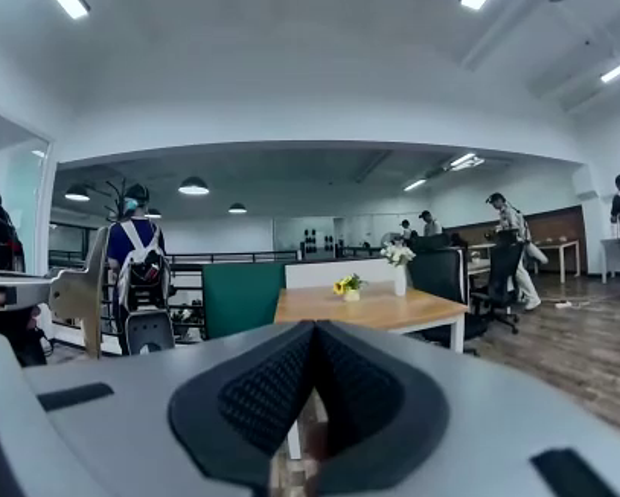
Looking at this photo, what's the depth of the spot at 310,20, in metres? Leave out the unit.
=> 1.95
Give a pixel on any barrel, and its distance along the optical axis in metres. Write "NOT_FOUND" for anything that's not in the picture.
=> NOT_FOUND
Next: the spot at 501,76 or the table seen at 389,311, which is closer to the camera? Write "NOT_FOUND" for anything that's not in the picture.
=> table seen at 389,311
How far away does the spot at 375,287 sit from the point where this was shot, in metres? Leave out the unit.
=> 1.84
